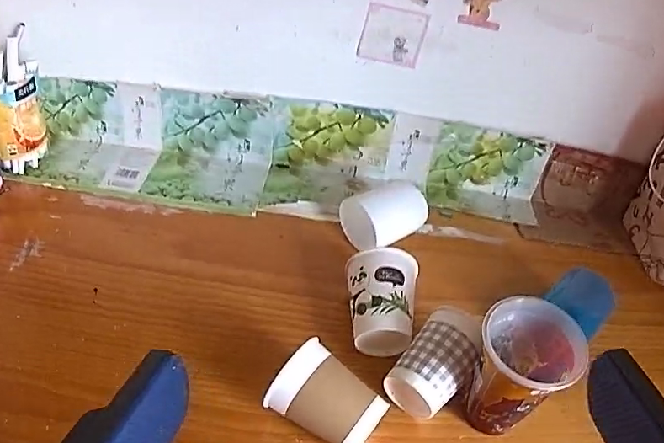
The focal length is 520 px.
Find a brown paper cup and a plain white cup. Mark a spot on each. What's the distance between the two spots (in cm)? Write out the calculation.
Brown paper cup: at (326, 400), depth ≈ 37.8 cm
Plain white cup: at (384, 213), depth ≈ 57.0 cm
Offset in the image plane ≈ 14.9 cm
Depth offset = 57.0 − 37.8 = 19.2 cm
Distance = √(offset in the image plane² + depth offset²) = √(14.9² + 19.2²) = 24.3 cm
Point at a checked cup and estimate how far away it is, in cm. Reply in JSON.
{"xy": [432, 362], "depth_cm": 42.0}
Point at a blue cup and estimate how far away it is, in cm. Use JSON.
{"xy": [581, 301], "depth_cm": 51.4}
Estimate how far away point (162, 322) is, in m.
0.460
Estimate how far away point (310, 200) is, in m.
0.647
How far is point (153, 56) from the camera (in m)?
0.584
